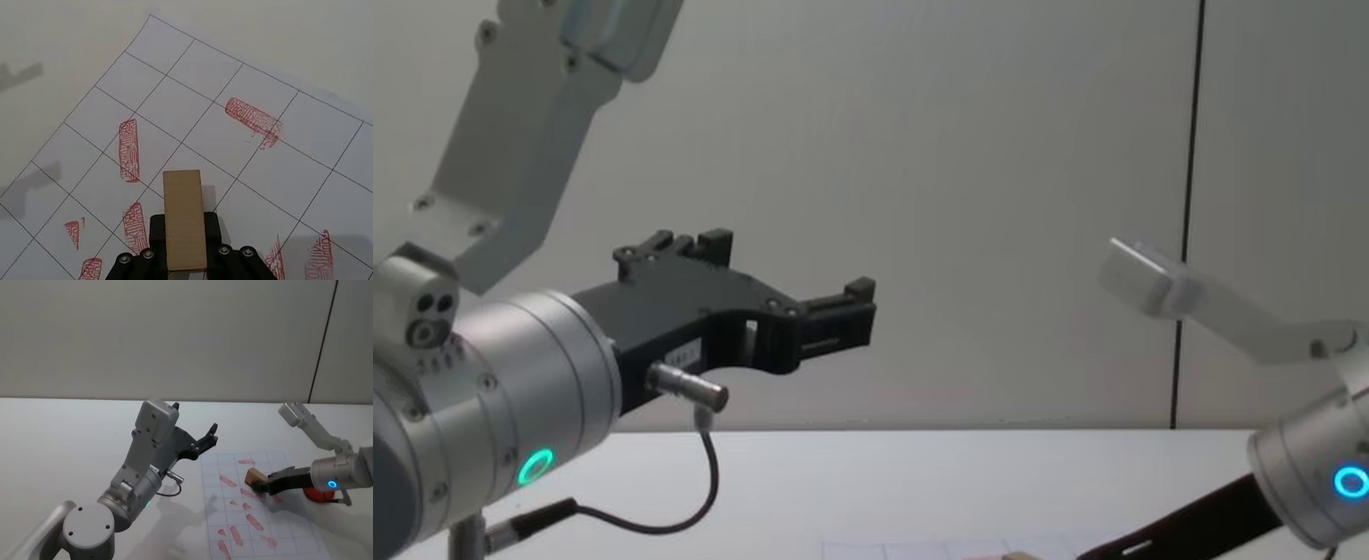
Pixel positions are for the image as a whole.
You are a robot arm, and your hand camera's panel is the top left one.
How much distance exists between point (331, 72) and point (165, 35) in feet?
0.354

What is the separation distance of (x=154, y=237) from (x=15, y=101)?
0.153 metres

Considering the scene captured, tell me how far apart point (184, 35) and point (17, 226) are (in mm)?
163

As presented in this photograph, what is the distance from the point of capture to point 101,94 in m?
0.223

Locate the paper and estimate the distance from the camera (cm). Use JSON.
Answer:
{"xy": [184, 97], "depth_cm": 20.9}

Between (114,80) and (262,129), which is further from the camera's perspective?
(114,80)

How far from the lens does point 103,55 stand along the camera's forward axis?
233mm

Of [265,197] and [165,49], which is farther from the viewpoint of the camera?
[165,49]

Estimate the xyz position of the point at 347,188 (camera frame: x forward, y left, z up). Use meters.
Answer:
(0.174, -0.083, -0.025)

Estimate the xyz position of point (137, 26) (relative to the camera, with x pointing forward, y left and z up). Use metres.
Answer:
(0.234, 0.035, 0.080)

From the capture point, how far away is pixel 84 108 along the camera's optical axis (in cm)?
22.1

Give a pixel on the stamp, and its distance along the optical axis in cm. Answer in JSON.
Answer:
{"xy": [182, 219], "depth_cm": 15.6}

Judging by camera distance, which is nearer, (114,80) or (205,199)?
(205,199)

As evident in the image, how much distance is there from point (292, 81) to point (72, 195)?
14.9 cm

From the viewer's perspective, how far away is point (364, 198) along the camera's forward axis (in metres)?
0.171

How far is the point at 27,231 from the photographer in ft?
0.653

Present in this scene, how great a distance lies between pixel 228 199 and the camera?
7.26 inches

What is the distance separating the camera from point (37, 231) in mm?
198

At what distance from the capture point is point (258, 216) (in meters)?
0.178
